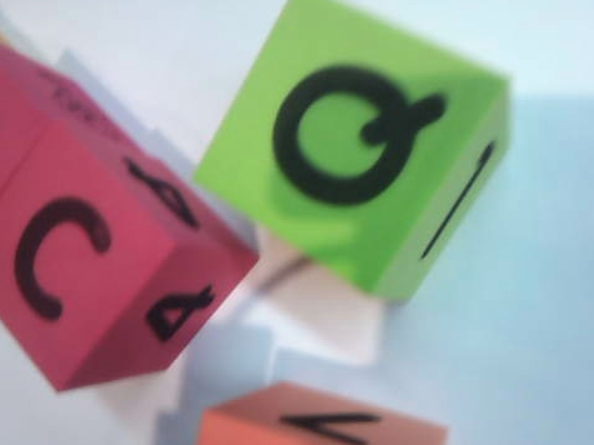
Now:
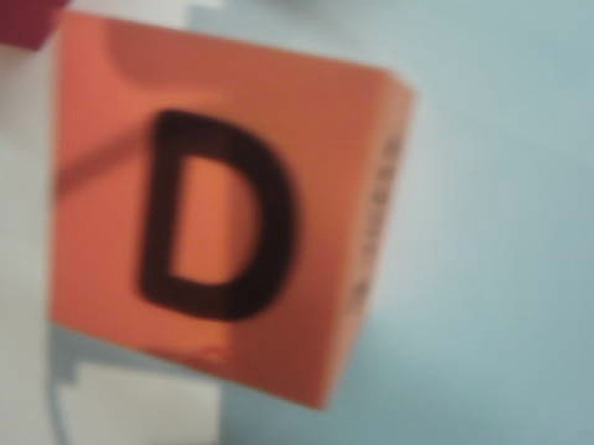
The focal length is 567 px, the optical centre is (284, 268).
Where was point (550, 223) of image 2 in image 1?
out of view
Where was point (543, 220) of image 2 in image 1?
out of view
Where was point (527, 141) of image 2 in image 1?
out of view
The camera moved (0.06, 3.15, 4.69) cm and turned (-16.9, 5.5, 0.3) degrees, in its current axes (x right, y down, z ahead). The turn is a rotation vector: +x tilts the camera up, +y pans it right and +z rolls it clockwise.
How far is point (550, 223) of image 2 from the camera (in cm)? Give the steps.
In image 1: out of view, so can't triangulate
Estimated depth: about 12.1 cm
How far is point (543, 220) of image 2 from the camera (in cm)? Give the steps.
In image 1: out of view, so can't triangulate
Estimated depth: about 12.1 cm
